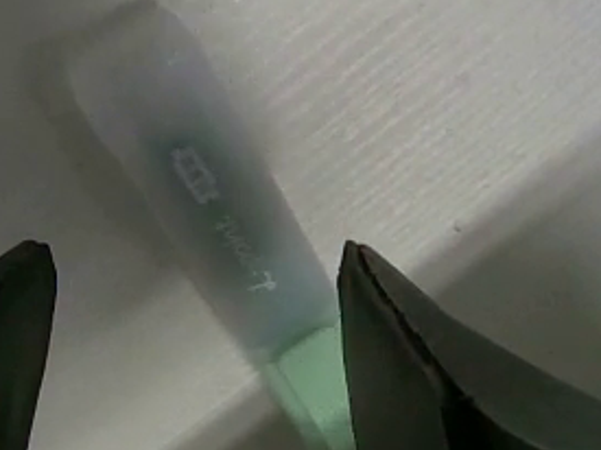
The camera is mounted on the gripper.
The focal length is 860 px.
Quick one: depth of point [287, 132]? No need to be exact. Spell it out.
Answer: seventeen centimetres
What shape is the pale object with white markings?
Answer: Long with rounded corners
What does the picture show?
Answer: A pale, frosted, marker-like object with white markings and a mint green end lies on a whitish surface, with dark gripper fingers at the edges.
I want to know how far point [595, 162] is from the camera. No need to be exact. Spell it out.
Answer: twenty centimetres
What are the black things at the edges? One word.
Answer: Gripper
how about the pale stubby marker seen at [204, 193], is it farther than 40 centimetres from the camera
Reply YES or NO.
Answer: NO
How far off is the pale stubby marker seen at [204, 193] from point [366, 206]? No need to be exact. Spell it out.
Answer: four centimetres
